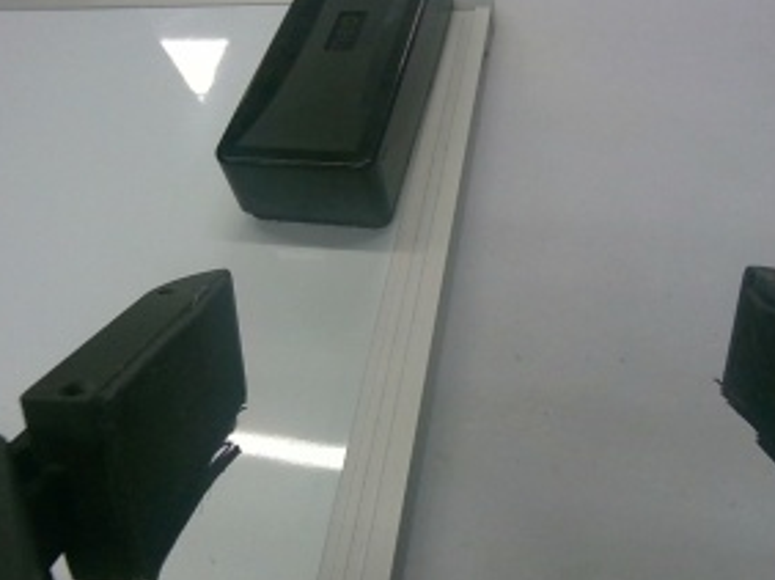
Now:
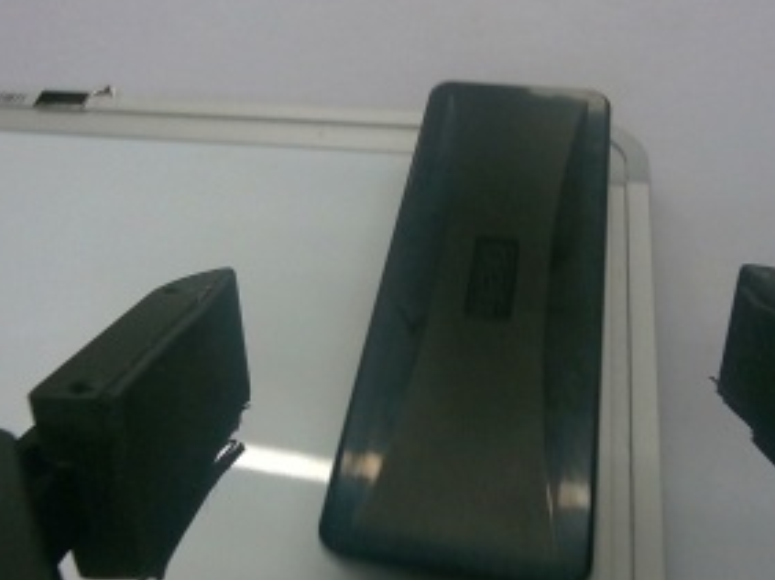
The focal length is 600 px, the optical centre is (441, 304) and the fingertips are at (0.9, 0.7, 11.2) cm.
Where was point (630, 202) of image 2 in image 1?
[473, 21]
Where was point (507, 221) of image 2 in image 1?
[363, 0]
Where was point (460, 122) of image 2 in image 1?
out of view
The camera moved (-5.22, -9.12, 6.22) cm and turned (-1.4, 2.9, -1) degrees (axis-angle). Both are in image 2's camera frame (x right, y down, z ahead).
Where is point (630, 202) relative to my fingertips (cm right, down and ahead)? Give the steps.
Match in image 1: (473, 21)
Lens distortion: small
With the camera's turn undone = (473, 21) rotated by (1.4, -2.9, 1) degrees = (448, 4)
Disparity in y = 4 - 202 = -198 px
Pixels from centre = 4 - 304 = -300 px
Depth = (focal length × move down - pixels from centre × move ahead) / disparity = (600 × (-9.12) - (-300) × 6.22) / (-198) = (-5472 - (-1866)) / (-198) = -3606 / (-198) = 18.2 cm
Right of the camera = (x - centre x) × depth / focal length = (630 - 441) × 18.2 / 600 = 5.7 cm
Down from the camera = (y - centre y) × depth / focal length = (202 - 304) × 18.2 / 600 = -3.1 cm
Offset = (right, down, depth) - fingertips = (5.7, -3.1, 18.2) - (0.9, 0.7, 11.2) = (4.8, -3.8, 7.0) cm
Is that point where the fingertips would close? no
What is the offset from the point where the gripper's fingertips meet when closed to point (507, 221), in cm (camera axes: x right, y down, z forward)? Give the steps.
Match in image 1: (363, 0)
Lens distortion: small
With the camera's turn undone = (363, 0) rotated by (1.4, -2.9, 1) degrees = (336, -23)
Disparity in y = -23 - 221 = -244 px
Pixels from centre = -23 - 304 = -327 px
Depth = (focal length × move down - pixels from centre × move ahead) / disparity = (600 × (-9.12) - (-327) × 6.22) / (-244) = (-5472 - (-2033.94)) / (-244) = -3438.06 / (-244) = 14.1 cm
Right of the camera = (x - centre x) × depth / focal length = (507 - 441) × 14.1 / 600 = 1.6 cm
Down from the camera = (y - centre y) × depth / focal length = (221 - 304) × 14.1 / 600 = -2.0 cm
Offset = (right, down, depth) - fingertips = (1.6, -2.0, 14.1) - (0.9, 0.7, 11.2) = (0.7, -2.7, 2.9) cm
Is that point where the fingertips would close? no
